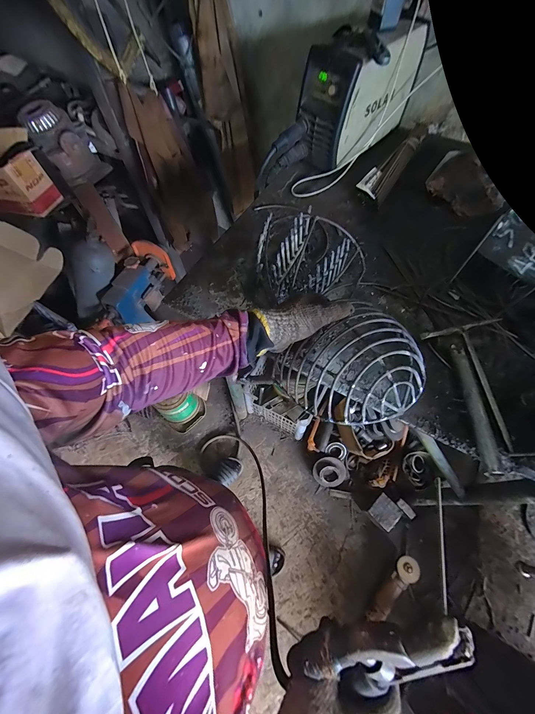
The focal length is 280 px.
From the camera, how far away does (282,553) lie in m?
1.10

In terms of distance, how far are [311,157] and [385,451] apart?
3.375 feet

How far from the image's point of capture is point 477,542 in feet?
3.56

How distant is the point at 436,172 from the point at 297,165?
352mm

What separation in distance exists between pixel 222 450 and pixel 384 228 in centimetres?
108.1

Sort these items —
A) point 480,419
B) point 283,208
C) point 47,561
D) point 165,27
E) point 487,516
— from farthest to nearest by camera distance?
point 487,516 → point 165,27 → point 283,208 → point 480,419 → point 47,561

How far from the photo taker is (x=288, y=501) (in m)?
1.20

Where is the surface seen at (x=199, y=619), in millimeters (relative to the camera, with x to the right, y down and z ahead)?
(-57, 220, 235)

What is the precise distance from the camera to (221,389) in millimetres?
1439

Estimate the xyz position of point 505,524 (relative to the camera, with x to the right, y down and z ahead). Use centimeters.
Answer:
(95.9, 67.5, 112.9)

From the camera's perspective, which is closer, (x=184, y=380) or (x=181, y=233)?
(x=184, y=380)

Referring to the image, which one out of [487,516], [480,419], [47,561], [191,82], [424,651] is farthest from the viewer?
[487,516]

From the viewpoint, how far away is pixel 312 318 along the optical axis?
41.8 cm

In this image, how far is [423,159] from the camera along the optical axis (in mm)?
740

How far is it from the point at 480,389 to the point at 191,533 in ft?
1.58

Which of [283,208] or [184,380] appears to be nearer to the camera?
[184,380]

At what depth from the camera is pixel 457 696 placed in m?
0.90

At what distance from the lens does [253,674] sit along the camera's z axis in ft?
0.89

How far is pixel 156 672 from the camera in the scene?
0.635ft

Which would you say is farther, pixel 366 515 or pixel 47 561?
pixel 366 515

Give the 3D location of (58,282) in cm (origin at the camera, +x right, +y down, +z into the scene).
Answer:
(-86.5, -30.8, 116.3)

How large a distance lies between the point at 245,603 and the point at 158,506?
0.13 meters

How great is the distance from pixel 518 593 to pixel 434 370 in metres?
1.15
